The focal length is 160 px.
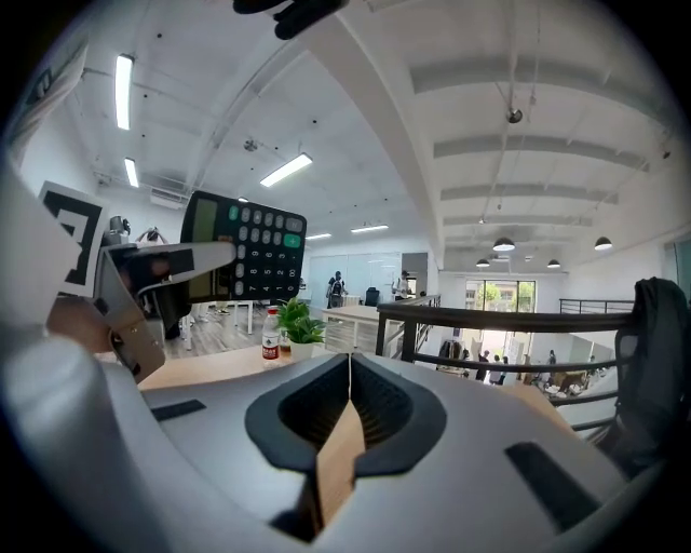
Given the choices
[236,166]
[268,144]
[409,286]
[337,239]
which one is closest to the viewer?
[268,144]

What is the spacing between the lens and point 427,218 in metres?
2.289

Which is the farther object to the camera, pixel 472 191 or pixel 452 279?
pixel 452 279

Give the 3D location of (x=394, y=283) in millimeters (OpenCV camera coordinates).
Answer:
(1745, 298, 5970)

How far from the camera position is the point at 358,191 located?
4.486 meters

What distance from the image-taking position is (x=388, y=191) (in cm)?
433.3

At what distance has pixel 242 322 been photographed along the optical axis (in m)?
3.736

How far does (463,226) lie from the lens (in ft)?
16.618

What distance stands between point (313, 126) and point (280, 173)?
1.071m

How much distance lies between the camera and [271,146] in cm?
269.9

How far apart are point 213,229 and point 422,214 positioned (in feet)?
8.272

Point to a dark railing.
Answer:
(507, 320)

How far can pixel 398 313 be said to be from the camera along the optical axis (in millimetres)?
783

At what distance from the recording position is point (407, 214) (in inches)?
225.32

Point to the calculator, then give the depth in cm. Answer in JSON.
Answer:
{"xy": [244, 246], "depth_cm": 16.5}

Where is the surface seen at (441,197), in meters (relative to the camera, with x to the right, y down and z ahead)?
(2.593, -2.186, 3.949)

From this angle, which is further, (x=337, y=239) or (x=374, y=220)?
(x=337, y=239)

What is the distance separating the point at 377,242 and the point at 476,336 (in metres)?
5.879

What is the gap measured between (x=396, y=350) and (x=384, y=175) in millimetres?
3964
